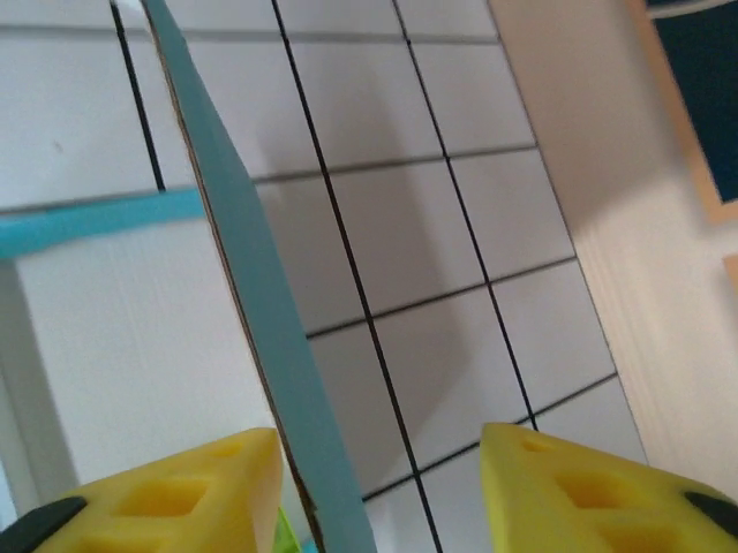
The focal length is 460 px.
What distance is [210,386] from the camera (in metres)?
0.242

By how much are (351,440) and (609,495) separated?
0.213 metres

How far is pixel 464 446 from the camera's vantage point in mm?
297

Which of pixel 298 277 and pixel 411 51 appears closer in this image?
pixel 298 277

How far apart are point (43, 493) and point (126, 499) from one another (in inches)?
7.51

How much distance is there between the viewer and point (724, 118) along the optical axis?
0.269m

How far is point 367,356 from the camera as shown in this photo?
0.927ft

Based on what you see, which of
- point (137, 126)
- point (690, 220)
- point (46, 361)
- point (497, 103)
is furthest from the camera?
point (497, 103)

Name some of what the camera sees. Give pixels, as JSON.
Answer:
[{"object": "paper box", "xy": [260, 311]}]

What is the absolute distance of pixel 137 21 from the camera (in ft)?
0.881

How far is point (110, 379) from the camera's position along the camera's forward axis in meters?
0.224

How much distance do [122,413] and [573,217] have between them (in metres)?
0.347

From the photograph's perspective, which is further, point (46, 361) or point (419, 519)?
point (419, 519)

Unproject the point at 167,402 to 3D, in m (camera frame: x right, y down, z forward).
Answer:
(-0.103, 0.062, 0.232)

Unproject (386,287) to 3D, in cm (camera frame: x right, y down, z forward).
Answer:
(1.2, 0.4, 29.9)

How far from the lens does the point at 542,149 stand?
384 millimetres

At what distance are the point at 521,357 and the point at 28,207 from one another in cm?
31.5

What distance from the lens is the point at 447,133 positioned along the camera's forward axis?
1.144 ft
